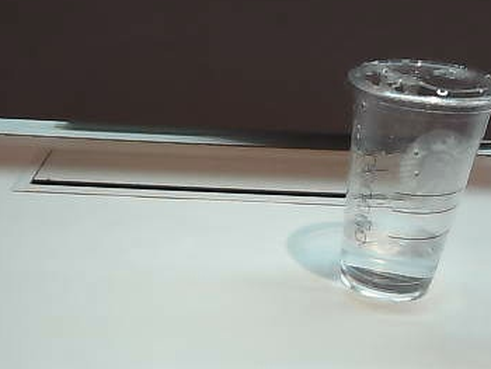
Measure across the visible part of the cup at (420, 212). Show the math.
Actual span ≈ 15.8 cm
Edges: (417, 298), (428, 62)
Apparent span = √((428 − 417)² + (298 − 62)²) = 236 px
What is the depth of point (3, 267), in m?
0.467
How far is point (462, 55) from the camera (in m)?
0.647
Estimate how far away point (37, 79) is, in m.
0.671
